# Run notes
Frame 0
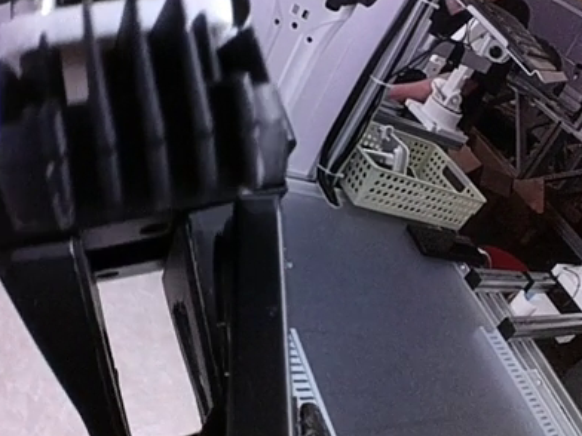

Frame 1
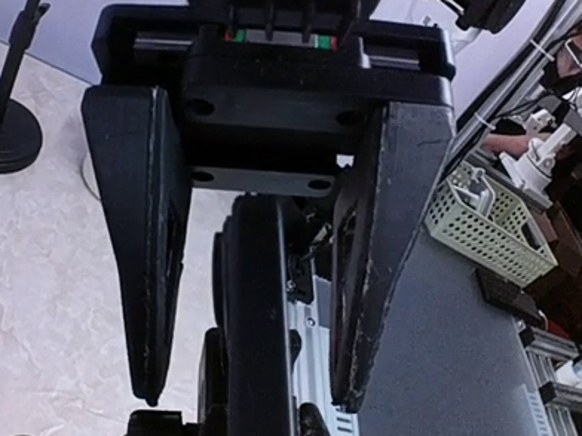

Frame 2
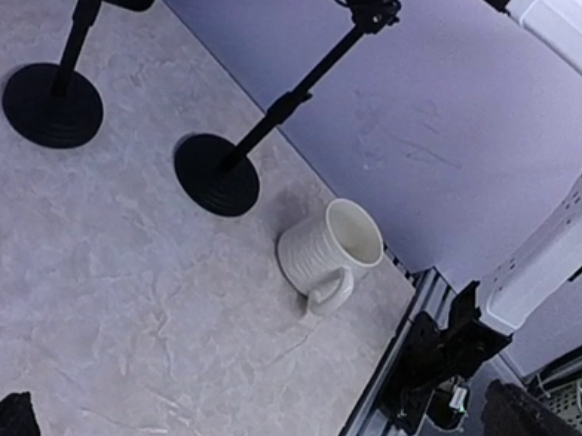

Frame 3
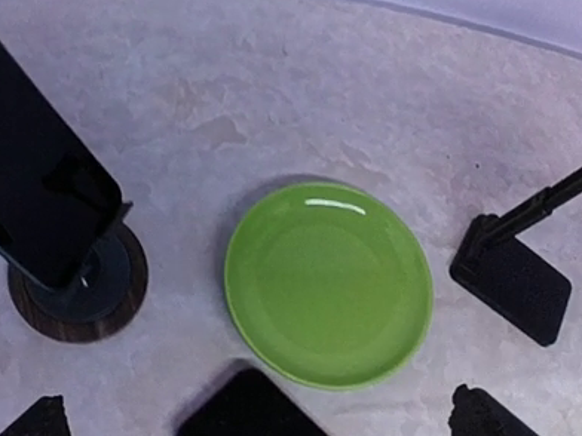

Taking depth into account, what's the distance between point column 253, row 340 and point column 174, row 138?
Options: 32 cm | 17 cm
17 cm
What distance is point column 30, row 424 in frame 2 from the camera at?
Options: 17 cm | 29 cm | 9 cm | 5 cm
9 cm
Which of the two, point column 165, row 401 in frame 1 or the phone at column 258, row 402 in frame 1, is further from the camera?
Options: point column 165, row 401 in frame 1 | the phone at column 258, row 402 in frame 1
point column 165, row 401 in frame 1
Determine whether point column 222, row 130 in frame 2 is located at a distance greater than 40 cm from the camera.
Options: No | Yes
Yes
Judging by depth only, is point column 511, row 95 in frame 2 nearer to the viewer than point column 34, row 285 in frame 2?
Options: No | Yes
No
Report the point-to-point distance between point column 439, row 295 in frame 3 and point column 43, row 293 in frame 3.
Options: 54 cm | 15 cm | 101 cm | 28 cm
28 cm
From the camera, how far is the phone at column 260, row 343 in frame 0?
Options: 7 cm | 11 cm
7 cm
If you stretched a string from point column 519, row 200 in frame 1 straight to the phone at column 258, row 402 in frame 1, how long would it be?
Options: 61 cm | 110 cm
110 cm
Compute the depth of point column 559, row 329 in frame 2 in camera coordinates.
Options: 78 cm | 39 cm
78 cm
